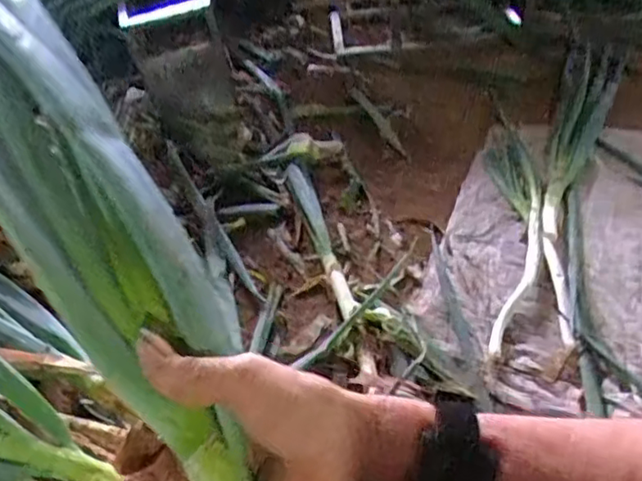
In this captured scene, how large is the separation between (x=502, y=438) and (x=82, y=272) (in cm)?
22.9

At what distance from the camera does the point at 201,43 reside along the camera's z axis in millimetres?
1664

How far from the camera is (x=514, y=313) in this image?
1.06 m

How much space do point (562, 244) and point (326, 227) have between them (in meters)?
0.45

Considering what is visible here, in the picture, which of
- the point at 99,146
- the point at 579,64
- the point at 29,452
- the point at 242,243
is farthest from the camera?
the point at 579,64

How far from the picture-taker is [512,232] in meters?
1.24

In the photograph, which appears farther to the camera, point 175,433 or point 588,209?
point 588,209

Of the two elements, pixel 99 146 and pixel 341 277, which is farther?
pixel 341 277

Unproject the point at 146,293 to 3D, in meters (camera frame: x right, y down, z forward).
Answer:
(-0.095, 0.029, 0.341)

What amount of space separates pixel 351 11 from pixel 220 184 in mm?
1023

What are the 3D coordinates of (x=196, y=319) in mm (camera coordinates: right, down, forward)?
(-65, 41, 325)

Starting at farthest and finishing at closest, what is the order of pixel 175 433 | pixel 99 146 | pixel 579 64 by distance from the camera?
1. pixel 579 64
2. pixel 99 146
3. pixel 175 433

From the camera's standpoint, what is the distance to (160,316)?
0.34 meters

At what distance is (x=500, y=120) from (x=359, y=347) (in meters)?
0.72

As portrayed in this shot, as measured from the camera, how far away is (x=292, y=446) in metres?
0.29

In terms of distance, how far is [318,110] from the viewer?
1618mm

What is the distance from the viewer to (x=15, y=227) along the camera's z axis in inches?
13.39

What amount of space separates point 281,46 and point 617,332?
1473 mm

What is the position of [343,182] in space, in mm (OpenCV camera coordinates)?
(50, -131, 1404)

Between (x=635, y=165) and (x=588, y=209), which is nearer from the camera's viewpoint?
(x=588, y=209)

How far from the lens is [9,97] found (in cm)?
38.0

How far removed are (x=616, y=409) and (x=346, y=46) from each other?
151.9 cm

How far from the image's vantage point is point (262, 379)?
0.29 m
